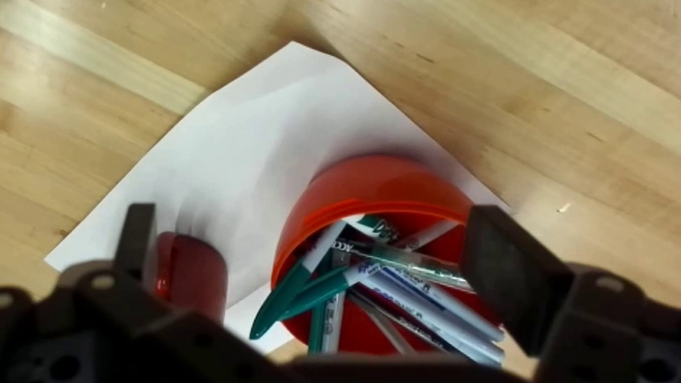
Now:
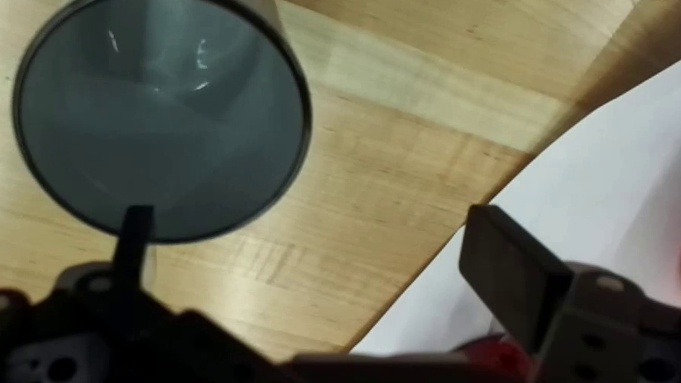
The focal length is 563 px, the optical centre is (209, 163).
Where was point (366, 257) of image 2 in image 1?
[85, 165]
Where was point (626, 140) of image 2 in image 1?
[244, 119]
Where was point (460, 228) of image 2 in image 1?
[144, 157]
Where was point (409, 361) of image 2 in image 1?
on the gripper
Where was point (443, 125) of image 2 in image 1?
[121, 86]
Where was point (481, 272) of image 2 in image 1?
on the gripper
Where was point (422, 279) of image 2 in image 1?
[122, 187]
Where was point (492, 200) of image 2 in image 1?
[161, 143]
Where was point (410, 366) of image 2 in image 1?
on the gripper
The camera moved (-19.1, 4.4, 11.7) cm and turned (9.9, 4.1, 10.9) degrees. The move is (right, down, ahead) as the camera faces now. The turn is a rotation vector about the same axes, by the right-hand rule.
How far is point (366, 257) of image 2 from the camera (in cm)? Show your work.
In image 1: (85, 165)
Lens distortion: small
With the camera's turn undone = (85, 165) rotated by (-9.9, -4.1, -10.9) degrees = (51, 292)
Disparity in x = 51 − 366 = -315 px
Pixels from centre = 51 − 209 = -158 px
Depth = (focal length × move right − pixels from centre × move ahead) ÷ disparity = (563 × (-19.1) − (-158) × 11.7) ÷ (-315) = (-10753.3 − (-1848.6)) ÷ (-315) = -8904.7 ÷ (-315) = 28.3 cm
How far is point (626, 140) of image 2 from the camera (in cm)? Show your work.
In image 1: (244, 119)
Lens distortion: small
With the camera's turn undone = (244, 119) rotated by (-9.9, -4.1, -10.9) degrees = (204, 214)
Disparity in x = 204 − 626 = -422 px
Pixels from centre = 204 − 209 = -5 px
Depth = (focal length × move right − pixels from centre × move ahead) ÷ disparity = (563 × (-19.1) − (-5) × 11.7) ÷ (-422) = (-10753.3 − (-58.5)) ÷ (-422) = -10694.8 ÷ (-422) = 25.3 cm
